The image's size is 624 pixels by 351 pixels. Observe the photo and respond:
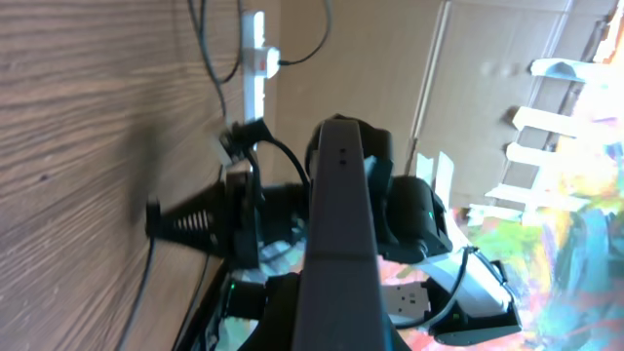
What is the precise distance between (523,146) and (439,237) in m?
0.87

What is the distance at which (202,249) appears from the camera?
0.30 m

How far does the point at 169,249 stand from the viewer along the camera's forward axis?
37.5 centimetres

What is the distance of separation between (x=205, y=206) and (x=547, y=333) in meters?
1.61

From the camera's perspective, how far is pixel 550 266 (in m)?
1.17

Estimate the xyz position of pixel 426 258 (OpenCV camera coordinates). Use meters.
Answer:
(0.122, 0.088, 0.338)

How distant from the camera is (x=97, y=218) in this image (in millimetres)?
248

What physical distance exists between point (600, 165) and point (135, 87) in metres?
1.28

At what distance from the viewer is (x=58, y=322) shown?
22.1cm

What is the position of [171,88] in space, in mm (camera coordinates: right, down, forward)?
(-150, -93, 335)

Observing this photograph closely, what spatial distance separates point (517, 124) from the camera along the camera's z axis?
95.1cm

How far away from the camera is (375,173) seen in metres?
0.27

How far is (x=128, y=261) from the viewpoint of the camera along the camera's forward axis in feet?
0.97

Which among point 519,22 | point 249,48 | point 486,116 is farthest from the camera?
point 486,116

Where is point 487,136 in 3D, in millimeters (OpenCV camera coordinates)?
(542, -124, 974)

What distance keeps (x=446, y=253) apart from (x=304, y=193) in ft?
0.53

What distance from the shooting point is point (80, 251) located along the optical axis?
0.764 feet

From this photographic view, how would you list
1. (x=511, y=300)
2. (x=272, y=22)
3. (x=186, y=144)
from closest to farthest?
(x=186, y=144), (x=511, y=300), (x=272, y=22)

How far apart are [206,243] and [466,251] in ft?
0.94

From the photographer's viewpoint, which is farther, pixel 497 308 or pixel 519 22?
pixel 519 22

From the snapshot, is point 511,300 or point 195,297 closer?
point 511,300

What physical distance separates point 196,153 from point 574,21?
1.02 m

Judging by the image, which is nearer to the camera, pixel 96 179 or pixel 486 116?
pixel 96 179
